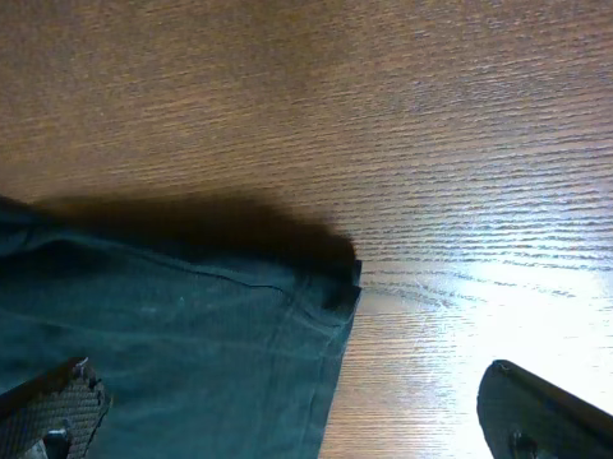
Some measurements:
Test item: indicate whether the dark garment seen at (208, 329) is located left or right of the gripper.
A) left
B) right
A
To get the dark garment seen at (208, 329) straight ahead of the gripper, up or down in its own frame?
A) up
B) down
B
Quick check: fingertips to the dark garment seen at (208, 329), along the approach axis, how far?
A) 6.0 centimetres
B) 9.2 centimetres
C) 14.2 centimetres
B
